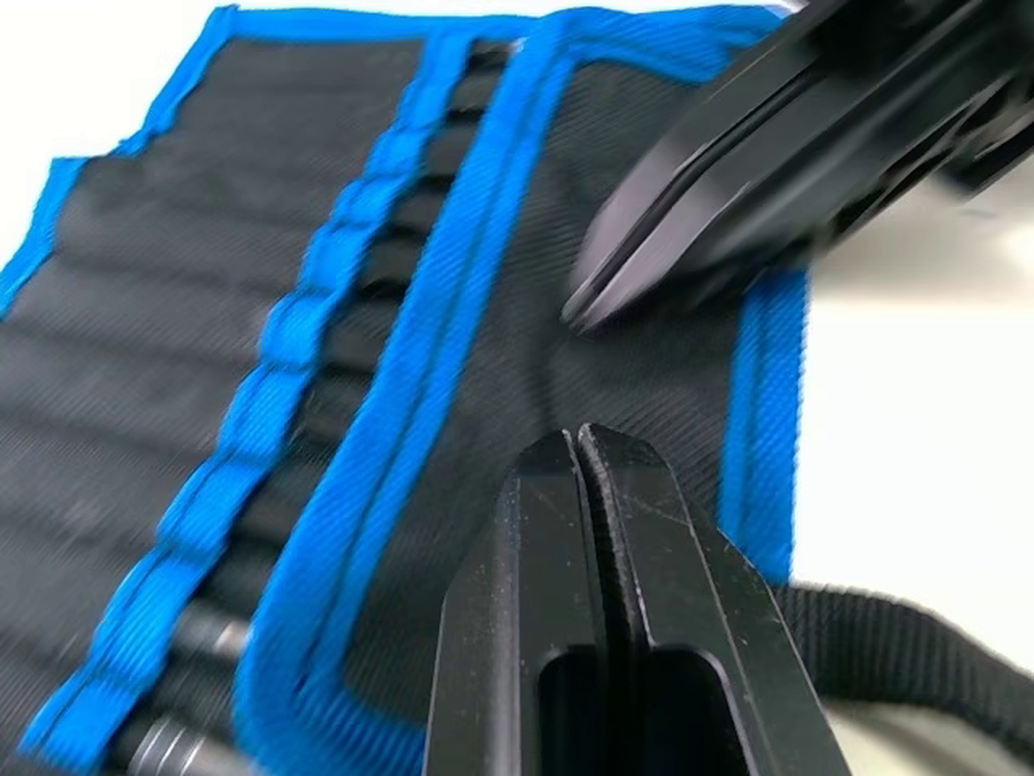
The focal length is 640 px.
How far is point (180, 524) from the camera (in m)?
0.101
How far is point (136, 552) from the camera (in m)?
0.100
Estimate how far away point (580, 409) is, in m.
0.105
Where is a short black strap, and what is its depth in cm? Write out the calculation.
Pixel: (866, 647)
Endpoints: (895, 701), (923, 613)
Apparent size = sqrt((923 - 895)^2 + (701 - 613)^2) = 92 px
Physical size ≈ 1.2 cm
Distance from the camera = focal length * physical size / apparent size = 640 * 1.2 / 92 = 8.3 cm
